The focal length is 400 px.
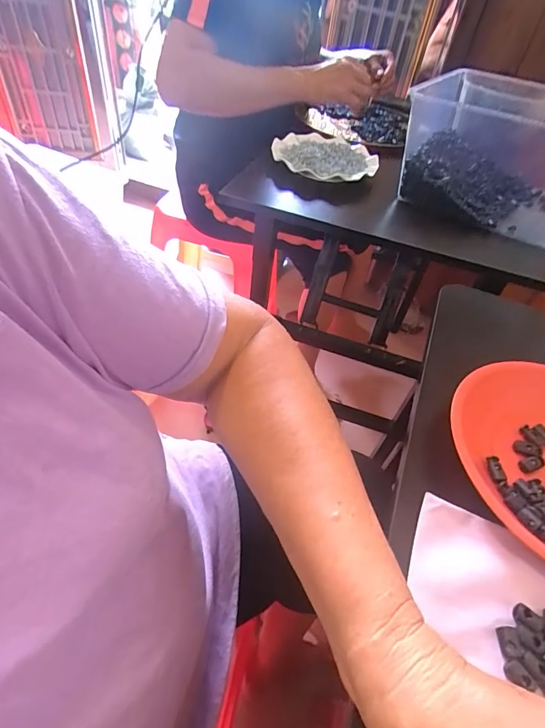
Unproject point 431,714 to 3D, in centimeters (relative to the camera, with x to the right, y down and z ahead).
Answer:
(5.9, 12.9, 14.6)

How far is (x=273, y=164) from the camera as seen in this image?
2.183 ft

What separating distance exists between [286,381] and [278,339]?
0.134 ft

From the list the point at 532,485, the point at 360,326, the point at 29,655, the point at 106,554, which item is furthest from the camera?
the point at 360,326

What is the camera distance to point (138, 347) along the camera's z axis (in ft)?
0.76

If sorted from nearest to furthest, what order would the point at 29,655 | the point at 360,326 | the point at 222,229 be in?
the point at 29,655
the point at 222,229
the point at 360,326

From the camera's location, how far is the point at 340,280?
41.06 inches

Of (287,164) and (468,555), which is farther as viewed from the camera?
(287,164)

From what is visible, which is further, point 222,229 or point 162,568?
point 222,229

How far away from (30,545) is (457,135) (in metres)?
0.88

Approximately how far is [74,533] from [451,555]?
0.758 ft

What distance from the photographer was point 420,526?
0.896 ft

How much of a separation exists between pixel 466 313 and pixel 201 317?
39.6 cm

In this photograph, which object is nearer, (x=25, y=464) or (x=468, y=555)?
(x=25, y=464)

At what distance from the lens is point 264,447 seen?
25.0cm

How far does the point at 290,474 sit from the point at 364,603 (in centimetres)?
7.6

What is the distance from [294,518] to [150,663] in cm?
12.0

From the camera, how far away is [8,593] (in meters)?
0.16

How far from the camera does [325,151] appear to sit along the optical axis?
26.71 inches

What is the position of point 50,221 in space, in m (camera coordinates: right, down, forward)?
(-0.104, -0.066, 0.185)

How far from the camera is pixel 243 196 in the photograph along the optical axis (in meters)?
0.59

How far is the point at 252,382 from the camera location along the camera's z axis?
27.2 cm

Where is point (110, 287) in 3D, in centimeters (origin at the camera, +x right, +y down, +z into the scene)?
(-8.5, -4.0, 20.7)
